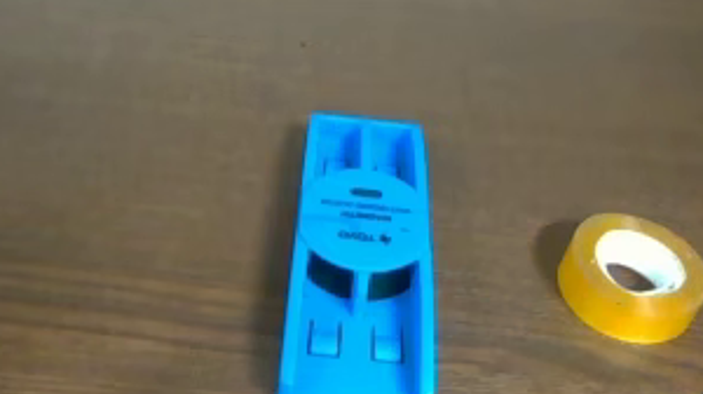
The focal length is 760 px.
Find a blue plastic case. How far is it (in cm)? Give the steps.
Location: (357, 331)
Endpoints: (293, 259), (433, 273)
Span in pixels = sqrt((433 - 293)^2 + (273 - 259)^2) = 141 px
Actual span ≈ 5.2 cm
Depth = focal length * actual span / span in pixels = 760 * 5.2 / 141 = 28.0 cm
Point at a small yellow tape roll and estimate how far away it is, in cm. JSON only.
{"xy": [645, 317], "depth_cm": 29.0}
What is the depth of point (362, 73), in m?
0.419
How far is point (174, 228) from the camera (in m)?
0.316
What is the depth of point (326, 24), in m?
0.454
